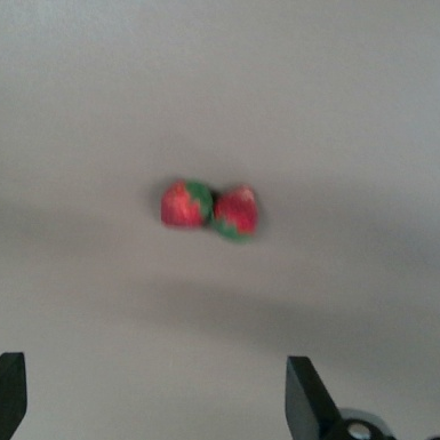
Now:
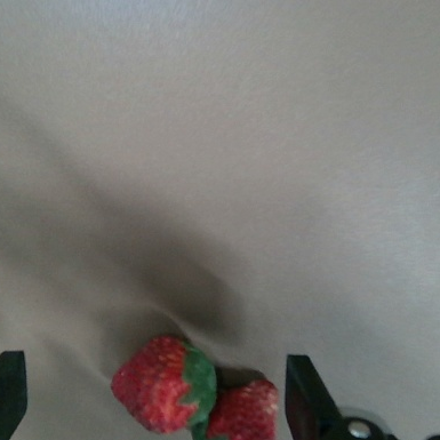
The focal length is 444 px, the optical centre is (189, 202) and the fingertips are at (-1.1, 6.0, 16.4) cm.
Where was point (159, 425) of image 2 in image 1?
[185, 222]
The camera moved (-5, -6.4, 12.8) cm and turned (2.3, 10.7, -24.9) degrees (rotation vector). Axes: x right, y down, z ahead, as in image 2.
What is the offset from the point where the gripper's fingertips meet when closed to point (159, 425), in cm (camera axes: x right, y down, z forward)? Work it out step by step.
Match in image 1: (185, 222)
Lens distortion: small
Without the rotation = (185, 222) rotated by (-2.3, -10.7, 24.9) degrees = (91, 218)
Shift in y = 218 - 425 = -207 px
Pixels from centre = 218 - 202 = 16 px
Depth = (focal length × move down - pixels from centre × move ahead) / shift = (444 × (-6.4) - 16 × 12.8) / (-207) = (-2841.6 - 204.8) / (-207) = -3046.4 / (-207) = 14.7 cm
Right of the camera = (x - centre x) × depth / focal length = (159 - 189) × 14.7 / 444 = -1.0 cm
Down from the camera = (y - centre y) × depth / focal length = (425 - 202) × 14.7 / 444 = 7.4 cm
From the fingertips = (right, down, depth) - fingertips = (-1.0, 7.4, 14.7) - (-1.1, 6.0, 16.4) = (0.1, 1.4, -1.7) cm
Would the fingertips close on that exact spot? maybe
